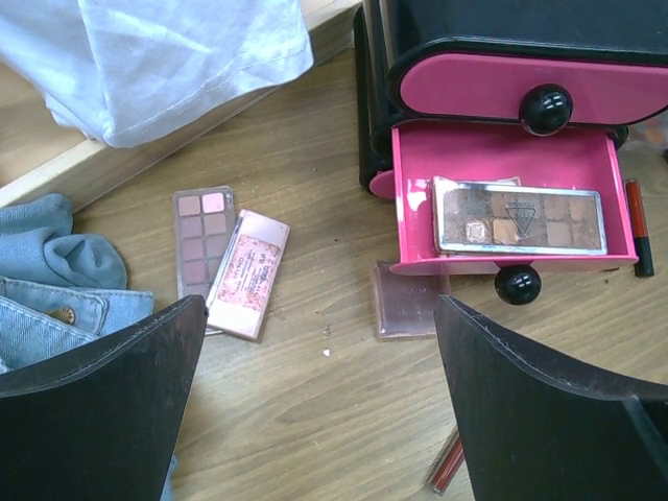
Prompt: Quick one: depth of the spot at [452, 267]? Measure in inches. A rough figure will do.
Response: 11 inches

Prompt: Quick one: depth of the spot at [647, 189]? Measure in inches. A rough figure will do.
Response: 17 inches

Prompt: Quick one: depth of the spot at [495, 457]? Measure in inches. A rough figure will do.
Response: 4 inches

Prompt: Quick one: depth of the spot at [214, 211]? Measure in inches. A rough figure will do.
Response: 14 inches

